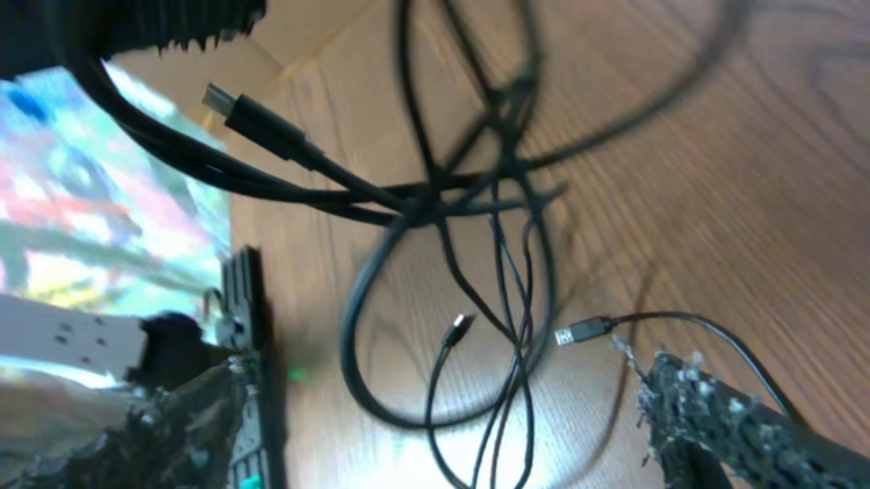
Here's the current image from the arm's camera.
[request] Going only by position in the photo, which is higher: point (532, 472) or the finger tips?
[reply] the finger tips
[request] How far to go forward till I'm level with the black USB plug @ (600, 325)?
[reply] 23 cm
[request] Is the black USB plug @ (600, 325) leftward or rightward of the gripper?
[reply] right
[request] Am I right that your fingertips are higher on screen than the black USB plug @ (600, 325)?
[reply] no
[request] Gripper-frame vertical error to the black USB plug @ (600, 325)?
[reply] down: 14 cm
